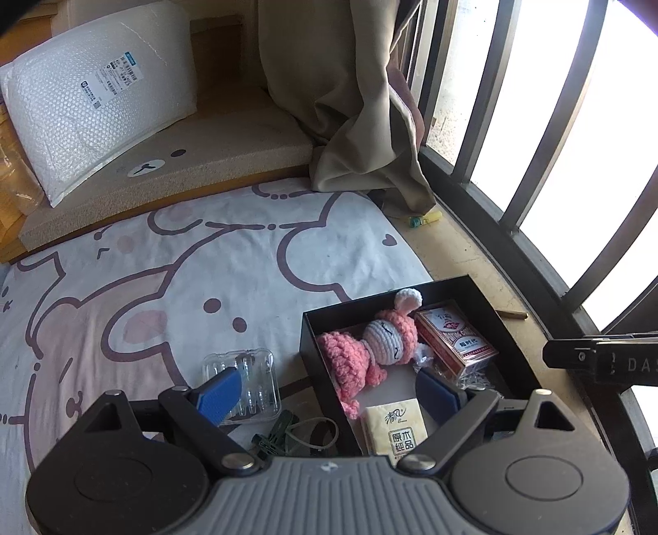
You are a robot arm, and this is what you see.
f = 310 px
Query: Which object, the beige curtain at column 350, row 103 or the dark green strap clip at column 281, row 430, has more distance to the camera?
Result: the beige curtain
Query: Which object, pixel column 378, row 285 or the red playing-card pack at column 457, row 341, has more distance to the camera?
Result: pixel column 378, row 285
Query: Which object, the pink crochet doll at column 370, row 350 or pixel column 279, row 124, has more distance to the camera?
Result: pixel column 279, row 124
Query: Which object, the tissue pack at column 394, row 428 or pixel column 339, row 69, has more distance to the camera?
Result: pixel column 339, row 69
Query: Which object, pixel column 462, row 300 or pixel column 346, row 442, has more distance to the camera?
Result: pixel column 462, row 300
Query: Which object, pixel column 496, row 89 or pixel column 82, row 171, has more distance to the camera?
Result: pixel column 82, row 171
